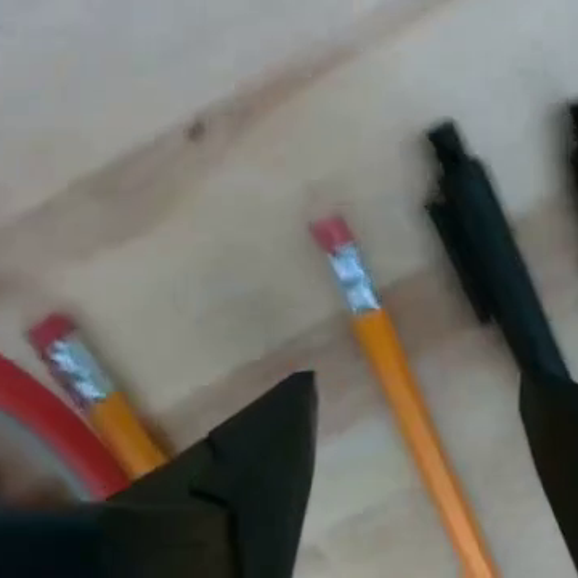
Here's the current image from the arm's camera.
offset from gripper axis to the orange pencil at column 397, row 387 (millimeters; use signs: + is left and down) = [4, 3]
